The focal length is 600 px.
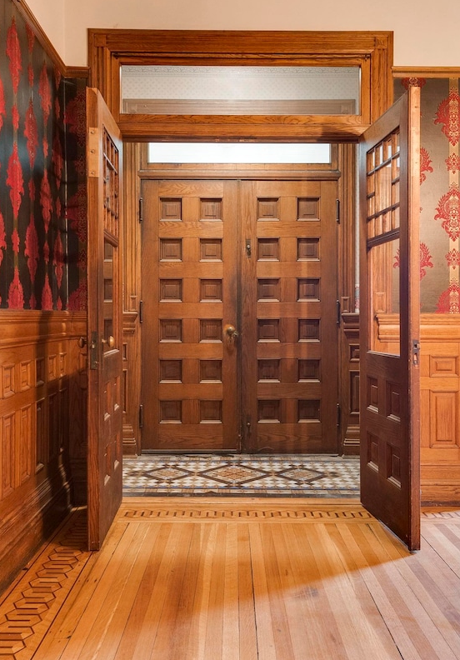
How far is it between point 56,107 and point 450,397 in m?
2.94

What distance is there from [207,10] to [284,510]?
3.03 m

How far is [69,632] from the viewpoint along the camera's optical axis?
7.06 ft

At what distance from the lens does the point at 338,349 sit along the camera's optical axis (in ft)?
16.6

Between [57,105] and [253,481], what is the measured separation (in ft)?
9.04

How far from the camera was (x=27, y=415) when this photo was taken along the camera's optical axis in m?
2.94

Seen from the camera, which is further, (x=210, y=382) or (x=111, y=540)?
(x=210, y=382)

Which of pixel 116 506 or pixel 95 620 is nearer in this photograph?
pixel 95 620

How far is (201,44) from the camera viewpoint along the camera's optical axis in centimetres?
356

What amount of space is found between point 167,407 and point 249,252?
4.93 feet

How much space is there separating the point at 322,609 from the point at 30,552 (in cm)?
140

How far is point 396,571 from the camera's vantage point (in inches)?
104

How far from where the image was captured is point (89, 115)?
9.35 feet

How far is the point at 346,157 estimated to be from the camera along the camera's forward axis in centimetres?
492

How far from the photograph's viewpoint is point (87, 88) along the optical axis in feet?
9.41

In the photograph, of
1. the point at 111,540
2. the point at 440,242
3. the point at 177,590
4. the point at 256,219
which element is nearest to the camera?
the point at 177,590

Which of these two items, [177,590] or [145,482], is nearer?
[177,590]

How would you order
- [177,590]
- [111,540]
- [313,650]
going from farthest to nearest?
[111,540]
[177,590]
[313,650]

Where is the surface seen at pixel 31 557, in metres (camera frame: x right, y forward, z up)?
(-0.93, 2.84, -1.06)

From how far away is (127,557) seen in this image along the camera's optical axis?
9.27 ft

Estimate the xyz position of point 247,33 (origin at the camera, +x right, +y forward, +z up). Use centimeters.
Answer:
(10, 356, 179)

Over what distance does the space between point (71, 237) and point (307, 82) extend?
1749 millimetres

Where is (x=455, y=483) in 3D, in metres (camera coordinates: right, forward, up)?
(1.36, 3.64, -0.93)
